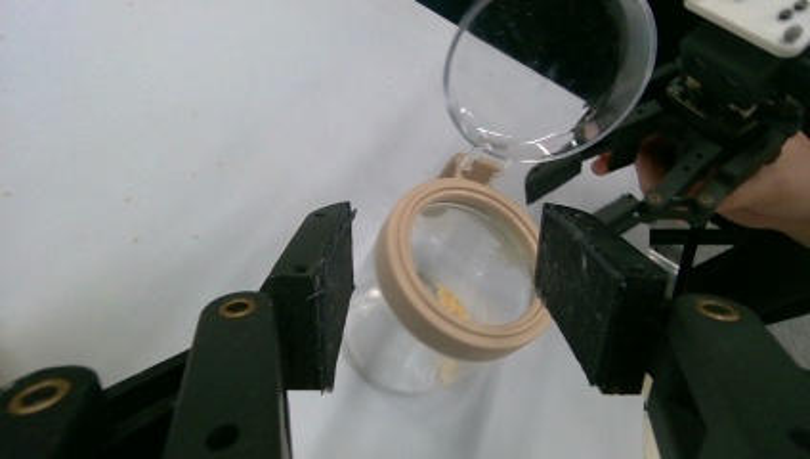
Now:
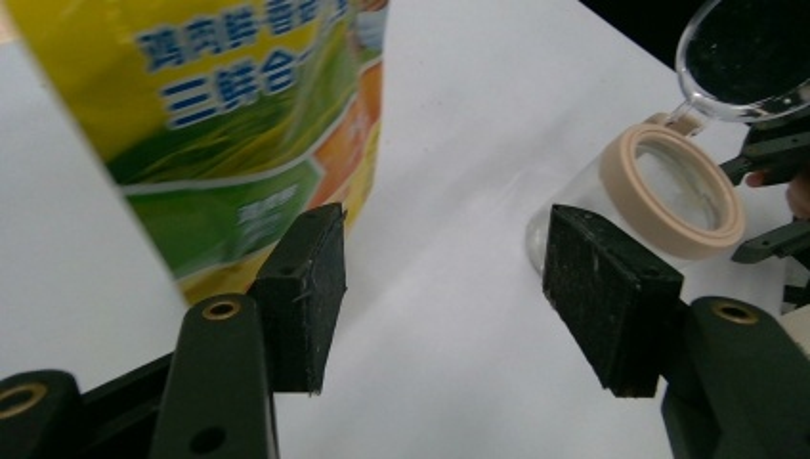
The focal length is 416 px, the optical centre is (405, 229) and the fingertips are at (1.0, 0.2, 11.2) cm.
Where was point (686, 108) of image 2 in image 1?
[478, 152]
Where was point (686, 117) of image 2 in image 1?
[480, 163]
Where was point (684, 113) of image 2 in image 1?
[477, 159]
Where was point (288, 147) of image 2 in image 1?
out of view
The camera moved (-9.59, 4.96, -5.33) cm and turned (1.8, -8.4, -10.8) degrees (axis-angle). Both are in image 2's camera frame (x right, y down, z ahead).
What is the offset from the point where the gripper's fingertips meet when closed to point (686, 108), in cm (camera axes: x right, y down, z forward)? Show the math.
Same point in image 1: (478, 152)
Lens distortion: small
Corrected for the turn = (478, 152) rotated by (-1.8, 8.4, 10.8) degrees = (555, 184)
Shift in x = 555 - 686 = -131 px
Pixels from centre = 555 - 405 = 150 px
Depth = (focal length · move right - pixels from centre · move ahead) / shift = (416 · (-9.59) - 150 · (-5.33)) / (-131) = (-3989.44 - (-799.5)) / (-131) = -3189.94 / (-131) = 24.4 cm
Right of the camera ≈ 16.7 cm
Down from the camera ≈ -7.2 cm
From the fingertips = (right, down, depth) - fingertips = (16.7, -7.2, 24.4) - (1.0, 0.2, 11.2) = (15.7, -7.4, 13.2) cm
Would the fingertips close on that exact spot? no
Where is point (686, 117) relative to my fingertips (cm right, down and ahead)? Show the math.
Same point in image 1: (480, 163)
Lens distortion: small
Corrected for the turn = (480, 163) rotated by (-1.8, 8.4, 10.8) degrees = (555, 196)
Shift in x = 555 - 686 = -131 px
Pixels from centre = 555 - 405 = 150 px
Depth = (focal length · move right - pixels from centre · move ahead) / shift = (416 · (-9.59) - 150 · (-5.33)) / (-131) = (-3989.44 - (-799.5)) / (-131) = -3189.94 / (-131) = 24.4 cm
Right of the camera ≈ 16.7 cm
Down from the camera ≈ -6.7 cm
From the fingertips = (right, down, depth) - fingertips = (16.7, -6.7, 24.4) - (1.0, 0.2, 11.2) = (15.7, -6.9, 13.2) cm
Would the fingertips close on that exact spot? no
